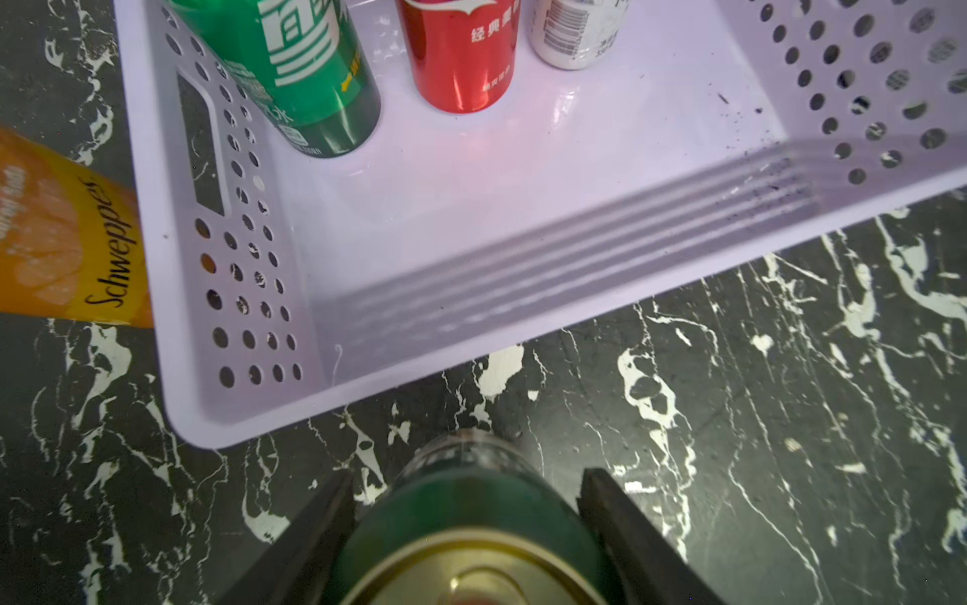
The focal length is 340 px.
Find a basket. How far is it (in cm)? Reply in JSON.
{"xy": [757, 122], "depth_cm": 21.2}
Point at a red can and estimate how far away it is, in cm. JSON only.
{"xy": [461, 34], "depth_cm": 16.2}
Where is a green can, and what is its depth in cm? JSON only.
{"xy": [287, 45], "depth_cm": 13.9}
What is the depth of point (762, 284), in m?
0.195
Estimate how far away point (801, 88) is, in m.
0.195
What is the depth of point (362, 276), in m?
0.203
